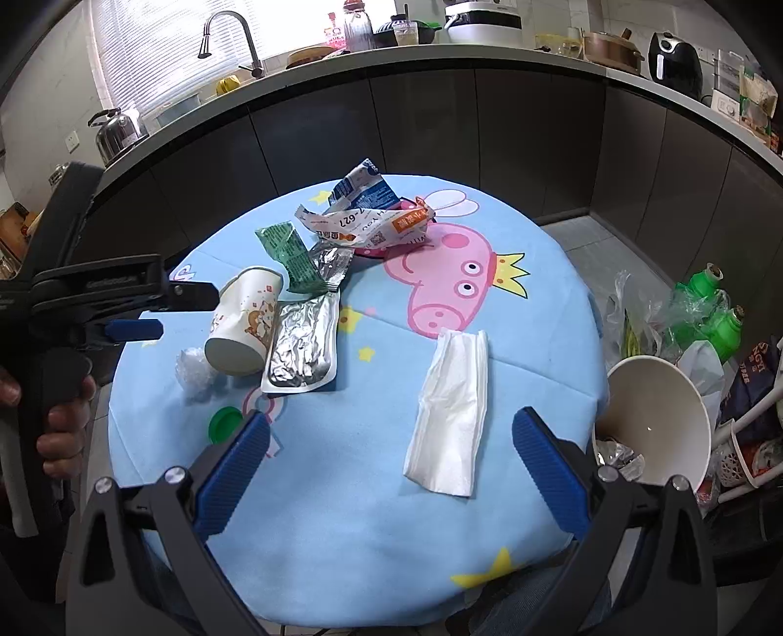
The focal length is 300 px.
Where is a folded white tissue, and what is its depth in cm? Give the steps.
Pixel: (453, 416)
Endpoints: (417, 404), (485, 416)
Size in the image = √((485 - 417)² + (416 - 404)²) = 69 px
Actual size ≈ 4.3 cm
Distance from the camera = focal length × actual size / size in the image = 300 × 4.3 / 69 = 18.7 cm
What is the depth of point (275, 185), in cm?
77.5
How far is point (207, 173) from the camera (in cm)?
66.3
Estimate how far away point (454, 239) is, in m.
0.308
